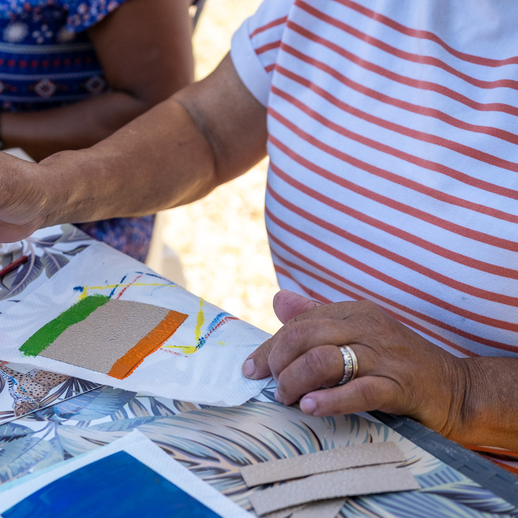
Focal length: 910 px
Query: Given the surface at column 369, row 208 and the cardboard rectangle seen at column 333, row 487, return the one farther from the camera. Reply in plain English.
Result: The surface at column 369, row 208 is the more distant one.
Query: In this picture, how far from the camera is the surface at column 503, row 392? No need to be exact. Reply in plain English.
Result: I'd estimate 69 centimetres.
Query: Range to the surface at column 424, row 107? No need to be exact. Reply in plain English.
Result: Somewhere near 78 centimetres.
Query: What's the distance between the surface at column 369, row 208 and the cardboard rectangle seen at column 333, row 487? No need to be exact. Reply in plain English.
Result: roughly 29 centimetres
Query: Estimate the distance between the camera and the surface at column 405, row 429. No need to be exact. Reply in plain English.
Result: Depth: 65 centimetres.
